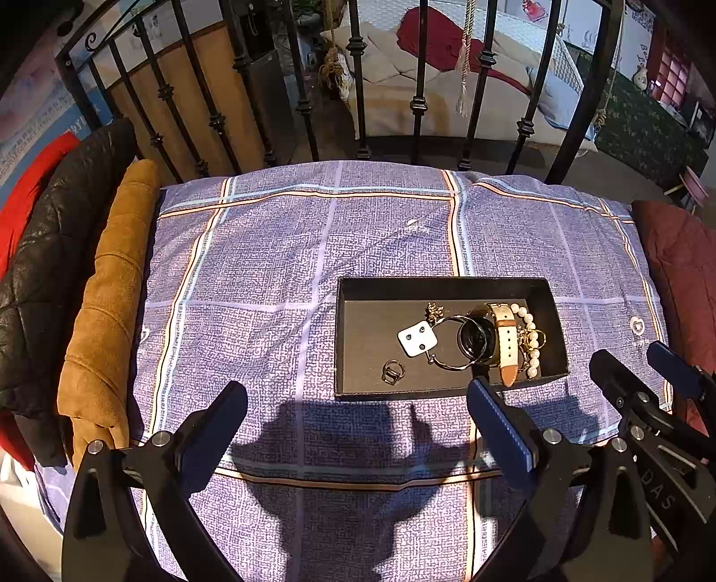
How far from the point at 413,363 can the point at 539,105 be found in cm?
126.0

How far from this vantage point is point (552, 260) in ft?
0.883

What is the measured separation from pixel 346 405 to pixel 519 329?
0.179 meters

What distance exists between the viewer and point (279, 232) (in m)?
0.299

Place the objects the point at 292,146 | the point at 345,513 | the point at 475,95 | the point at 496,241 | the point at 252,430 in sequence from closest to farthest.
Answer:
the point at 345,513 → the point at 252,430 → the point at 496,241 → the point at 475,95 → the point at 292,146

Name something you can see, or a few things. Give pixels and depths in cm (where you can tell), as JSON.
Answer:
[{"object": "white square earring card", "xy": [417, 338], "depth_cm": 23.6}, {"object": "shallow black rectangular tray", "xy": [549, 314], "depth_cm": 21.2}, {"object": "purple checked bed cover", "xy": [269, 269], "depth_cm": 27.7}, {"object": "small silver ring", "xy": [393, 372]}]

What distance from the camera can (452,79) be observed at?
0.816 metres

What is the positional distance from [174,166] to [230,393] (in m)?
0.827

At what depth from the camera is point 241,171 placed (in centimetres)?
62.7

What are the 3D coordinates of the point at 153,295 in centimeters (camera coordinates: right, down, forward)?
(-25.6, -0.8, 27.6)

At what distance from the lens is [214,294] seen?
0.268 meters

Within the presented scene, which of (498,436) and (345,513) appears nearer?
(498,436)

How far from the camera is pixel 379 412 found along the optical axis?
0.212 m

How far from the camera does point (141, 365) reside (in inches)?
9.13

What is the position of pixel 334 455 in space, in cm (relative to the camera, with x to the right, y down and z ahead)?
(-1.8, 12.3, 19.5)

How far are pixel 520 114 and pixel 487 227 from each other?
0.901 metres

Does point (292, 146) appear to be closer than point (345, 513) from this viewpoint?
No

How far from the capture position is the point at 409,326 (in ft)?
0.803
